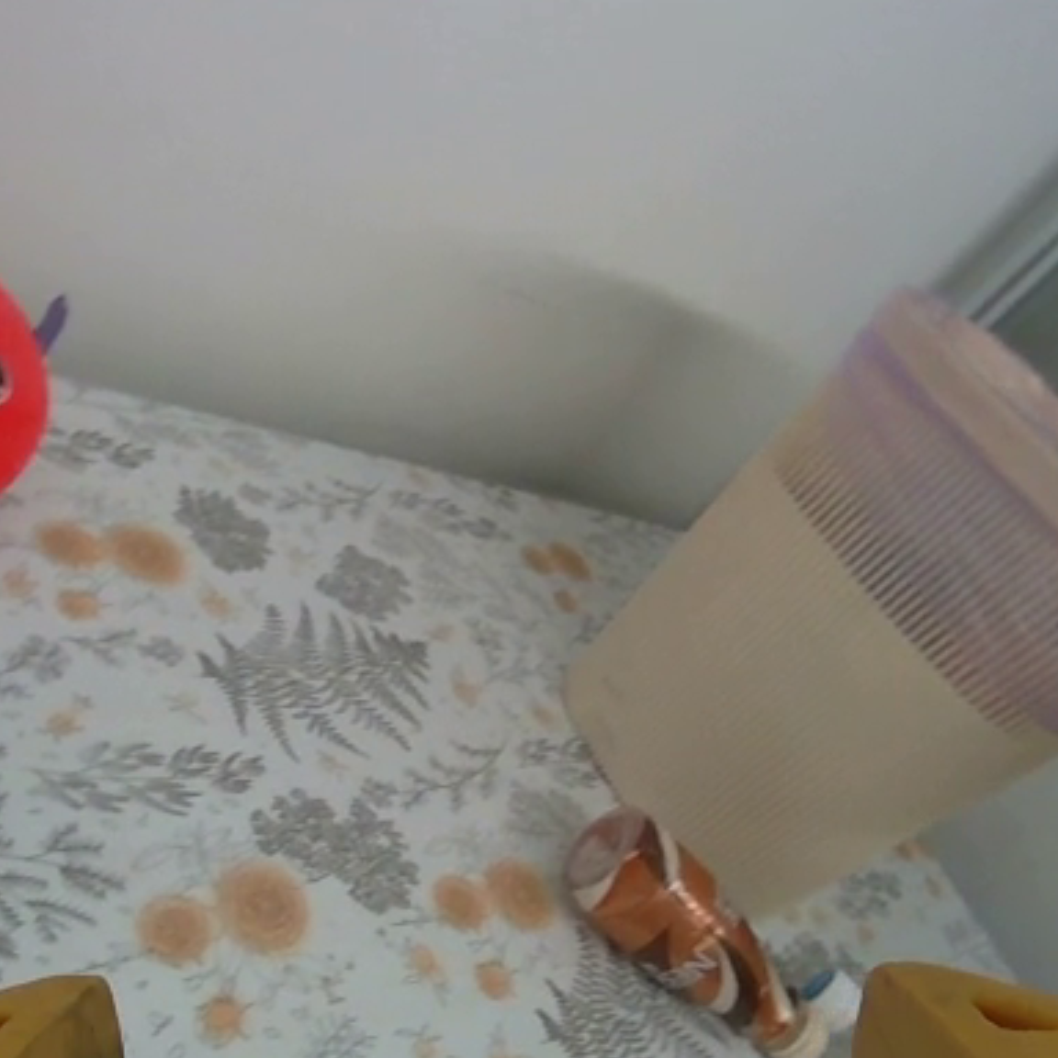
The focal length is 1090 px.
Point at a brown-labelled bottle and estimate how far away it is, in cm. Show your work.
Location: (676, 918)
Opposite edges: (579, 841), (827, 1042)
Size in pixels = sqrt((827 - 579)^2 + (1042 - 841)^2) = 319 px
Actual size ≈ 16.8 cm
Distance from the camera = focal length * actual size / size in pixels = 1090 * 16.8 / 319 = 57.4 cm
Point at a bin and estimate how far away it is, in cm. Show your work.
Location: (836, 676)
Opposite edges: (727, 489), (1023, 773)
Size in pixels = sqrt((1023 - 727)^2 + (773 - 489)^2) = 410 px
Actual size ≈ 21.3 cm
Distance from the camera = focal length * actual size / size in pixels = 1090 * 21.3 / 410 = 56.6 cm
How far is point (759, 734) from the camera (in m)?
0.582
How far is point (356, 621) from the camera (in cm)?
61.0
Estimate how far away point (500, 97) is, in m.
0.627
